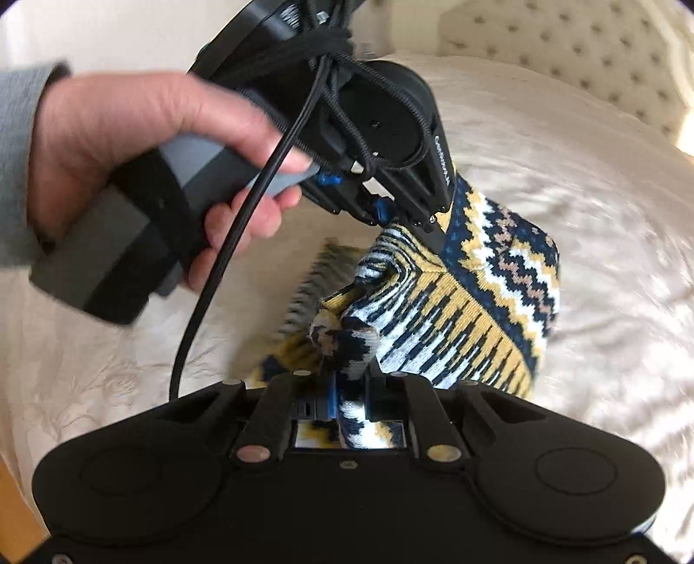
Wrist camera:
Input: Does the gap between the lens and point (x=296, y=298) exceed 50 centimeters?
Output: nope
Input: What's the camera depth reading for point (x=266, y=286)?
Output: About 32.0 centimeters from the camera.
Input: What is the range offset of point (x=417, y=155) behind point (x=273, y=393)?
Output: The gap is 4.1 centimeters.
Input: Tell which is farther away: point (x=416, y=145) or point (x=442, y=94).
Output: I'd go with point (x=442, y=94).
Input: Report the depth value at point (x=310, y=152).
Output: The camera is 13.3 centimeters from point (x=310, y=152).
